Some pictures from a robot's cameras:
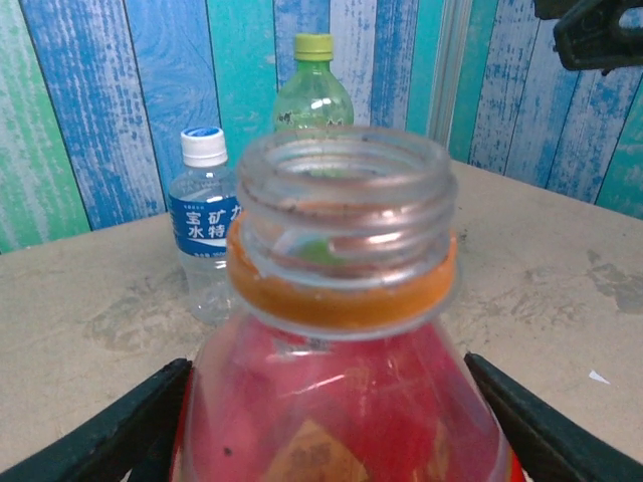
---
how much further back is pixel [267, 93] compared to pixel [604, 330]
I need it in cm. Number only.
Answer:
23.4
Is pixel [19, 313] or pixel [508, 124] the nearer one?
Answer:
pixel [19, 313]
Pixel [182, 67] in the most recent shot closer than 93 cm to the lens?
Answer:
yes
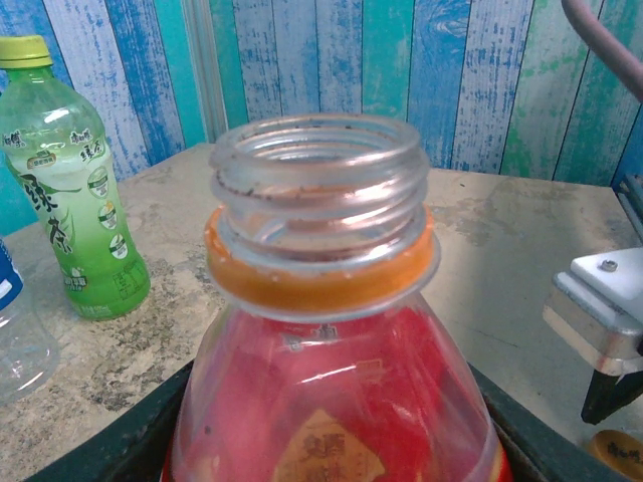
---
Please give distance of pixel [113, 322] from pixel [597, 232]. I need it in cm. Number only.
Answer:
51.5
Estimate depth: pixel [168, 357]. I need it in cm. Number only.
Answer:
30.3
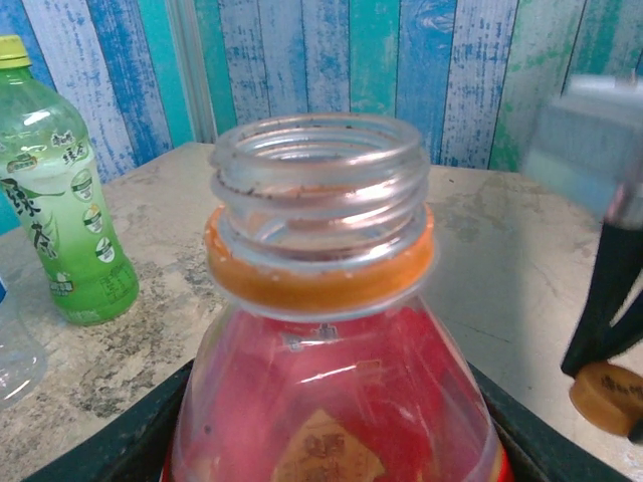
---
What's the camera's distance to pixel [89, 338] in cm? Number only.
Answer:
32.2
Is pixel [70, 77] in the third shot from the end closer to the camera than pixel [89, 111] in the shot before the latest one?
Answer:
no
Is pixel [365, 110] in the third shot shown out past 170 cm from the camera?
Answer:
no
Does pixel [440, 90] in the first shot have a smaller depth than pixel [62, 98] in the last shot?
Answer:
no
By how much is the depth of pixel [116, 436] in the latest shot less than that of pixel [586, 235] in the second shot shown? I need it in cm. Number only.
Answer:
38.1
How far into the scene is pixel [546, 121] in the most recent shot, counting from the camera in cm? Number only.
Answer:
11.5
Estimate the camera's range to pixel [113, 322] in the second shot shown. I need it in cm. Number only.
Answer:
33.9
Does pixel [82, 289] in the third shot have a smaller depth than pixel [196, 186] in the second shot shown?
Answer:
yes
